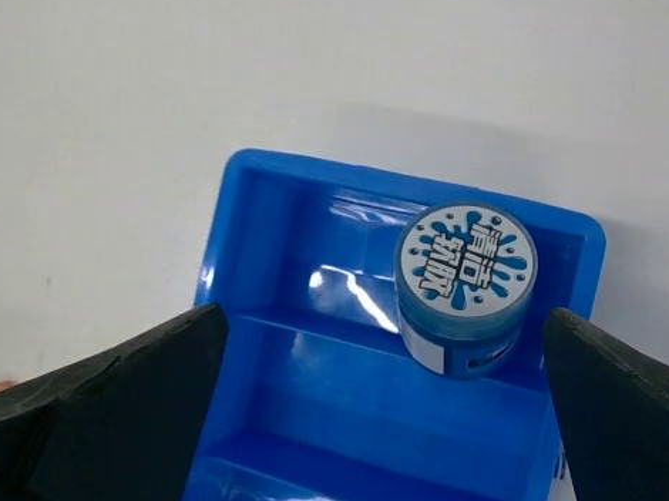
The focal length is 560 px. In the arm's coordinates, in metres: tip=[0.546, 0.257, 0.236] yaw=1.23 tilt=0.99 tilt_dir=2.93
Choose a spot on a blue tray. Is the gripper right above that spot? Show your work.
Blue tray: at (353, 471)
Spot straight below the gripper: (433, 315)
Offset right in the image ≈ -0.066 m
Offset up in the image ≈ -0.097 m
Image right, in the arm's axes = (cos(yaw), sin(yaw)) = (cos(1.23), sin(1.23)) = (0.334, 0.942)
Image up, in the arm's axes = (-sin(yaw), cos(yaw)) = (-0.942, 0.334)
Move = offset right × image right + offset up × image up = -0.066 × (0.334, 0.942) + (-0.097) × (-0.942, 0.334) = (0.069, -0.095) m
Goal = tip + move = (0.546, 0.257) + (0.069, -0.095) = (0.615, 0.162) m
Distance to move = √(0.069² + (-0.095)²) = 0.117 m
Lined up (within 0.02 m)? 0.117 ≥ 0.02, so no
